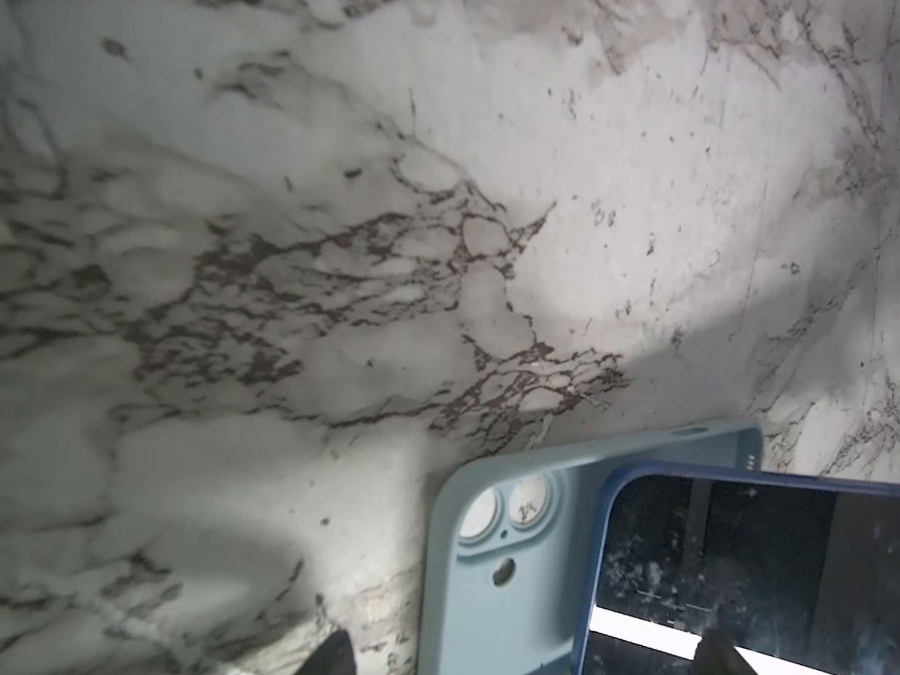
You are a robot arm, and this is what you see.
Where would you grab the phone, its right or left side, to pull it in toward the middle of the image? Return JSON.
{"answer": "left"}
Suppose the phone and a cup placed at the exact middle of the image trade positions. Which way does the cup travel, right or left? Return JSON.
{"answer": "right"}
